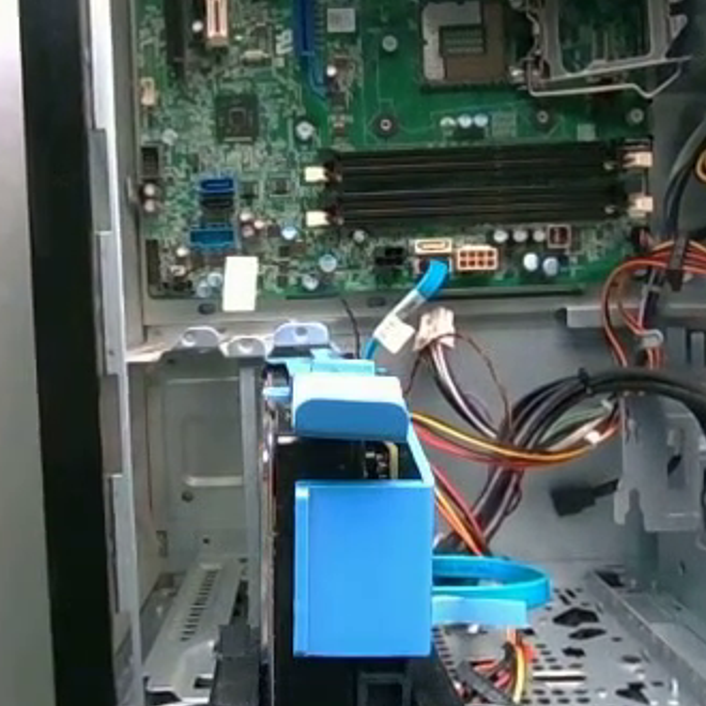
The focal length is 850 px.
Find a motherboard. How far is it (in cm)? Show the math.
Pixel: (407, 24)
Opposite edges: (135, 57), (670, 47)
Apparent size = sqrt((670 - 135)**2 + (57 - 47)**2) = 535 px
Physical size ~ 24.8 cm
Depth = focal length * physical size / apparent size = 850 * 24.8 / 535 = 39.4 cm
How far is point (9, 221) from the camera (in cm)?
43.7
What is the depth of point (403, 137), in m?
0.406
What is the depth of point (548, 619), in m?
0.379
